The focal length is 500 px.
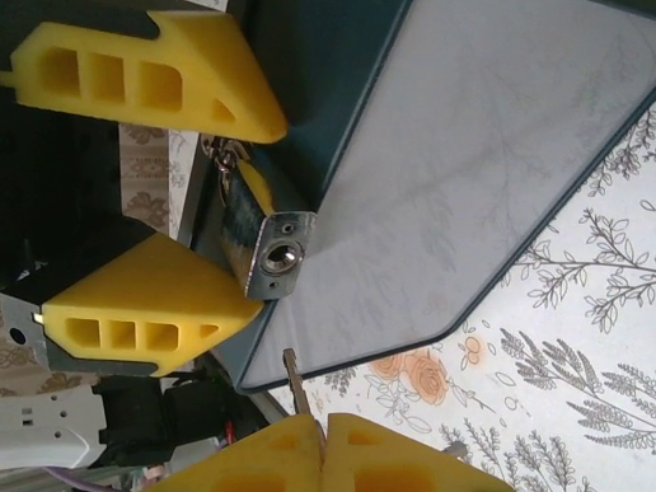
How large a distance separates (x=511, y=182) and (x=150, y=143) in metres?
0.684

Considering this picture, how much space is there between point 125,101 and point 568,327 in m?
0.186

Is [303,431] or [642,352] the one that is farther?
[642,352]

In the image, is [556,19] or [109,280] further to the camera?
[109,280]

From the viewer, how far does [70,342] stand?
147mm

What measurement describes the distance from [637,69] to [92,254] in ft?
0.617

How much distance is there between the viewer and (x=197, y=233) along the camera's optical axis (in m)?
0.193

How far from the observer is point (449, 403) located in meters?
0.268

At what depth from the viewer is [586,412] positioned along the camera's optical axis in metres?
0.202

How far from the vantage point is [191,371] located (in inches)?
22.93

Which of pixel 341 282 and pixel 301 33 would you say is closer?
pixel 301 33

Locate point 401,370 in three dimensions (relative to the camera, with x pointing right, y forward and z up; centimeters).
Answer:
(4.4, 30.0, -7.5)

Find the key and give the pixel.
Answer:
(295,388)

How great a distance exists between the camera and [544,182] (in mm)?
185

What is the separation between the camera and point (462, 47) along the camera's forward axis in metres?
0.116

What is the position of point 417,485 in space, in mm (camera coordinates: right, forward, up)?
(13, 71, -34)

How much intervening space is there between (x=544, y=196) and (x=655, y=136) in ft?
0.133

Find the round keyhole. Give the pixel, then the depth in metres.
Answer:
(280, 253), 0.134 metres

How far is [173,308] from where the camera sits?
14.8 centimetres
